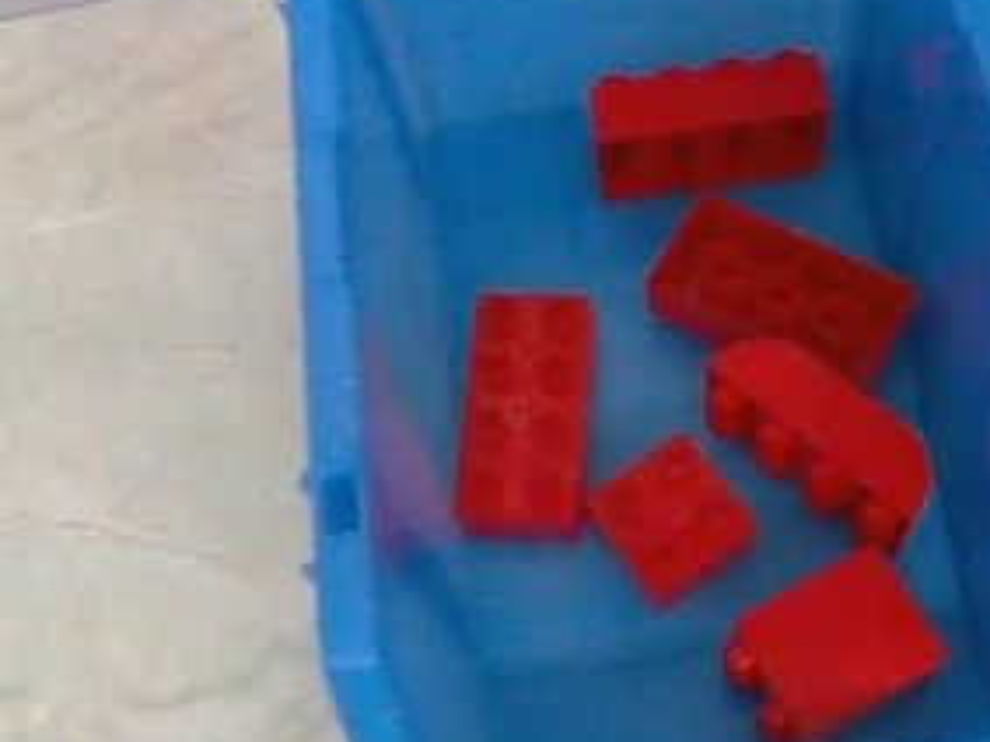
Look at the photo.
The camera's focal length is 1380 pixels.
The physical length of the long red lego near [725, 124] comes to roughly 6cm.
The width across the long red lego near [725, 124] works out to 3cm.
